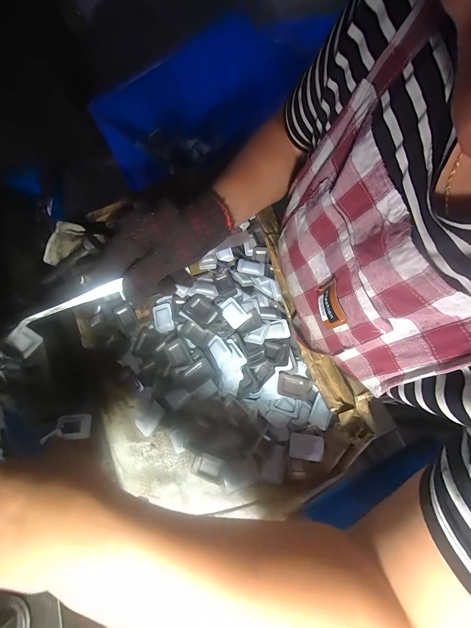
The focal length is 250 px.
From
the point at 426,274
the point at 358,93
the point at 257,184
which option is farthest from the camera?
the point at 257,184

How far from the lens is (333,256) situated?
234mm

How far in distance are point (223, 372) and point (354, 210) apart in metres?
0.218

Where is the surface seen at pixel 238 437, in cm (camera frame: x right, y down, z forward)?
(0.3, 14.0, 27.9)

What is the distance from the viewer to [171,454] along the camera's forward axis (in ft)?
0.968

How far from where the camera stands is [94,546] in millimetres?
128

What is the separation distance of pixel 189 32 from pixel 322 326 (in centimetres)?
99.3

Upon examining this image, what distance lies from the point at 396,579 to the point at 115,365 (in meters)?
0.321

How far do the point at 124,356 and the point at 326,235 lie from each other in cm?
28.4

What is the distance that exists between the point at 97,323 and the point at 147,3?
2.438 feet

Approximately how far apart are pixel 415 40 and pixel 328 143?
8.0cm

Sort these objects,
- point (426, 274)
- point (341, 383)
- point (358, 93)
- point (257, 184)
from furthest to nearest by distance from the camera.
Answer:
point (257, 184) > point (341, 383) > point (358, 93) > point (426, 274)

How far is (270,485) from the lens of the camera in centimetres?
27.9

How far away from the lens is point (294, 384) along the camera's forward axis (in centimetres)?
30.5

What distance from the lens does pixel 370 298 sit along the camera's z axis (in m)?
0.203

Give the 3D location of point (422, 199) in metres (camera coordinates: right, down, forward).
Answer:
(0.134, -0.082, 0.176)

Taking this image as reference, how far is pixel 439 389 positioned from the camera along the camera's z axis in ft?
0.568

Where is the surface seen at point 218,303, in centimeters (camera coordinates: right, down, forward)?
(-2.4, -1.5, 34.9)

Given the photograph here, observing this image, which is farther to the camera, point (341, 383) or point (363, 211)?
point (341, 383)

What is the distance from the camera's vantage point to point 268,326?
0.327 meters

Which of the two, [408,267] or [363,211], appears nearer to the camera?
[408,267]

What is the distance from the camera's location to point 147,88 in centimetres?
62.3

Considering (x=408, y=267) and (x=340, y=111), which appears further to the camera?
(x=340, y=111)
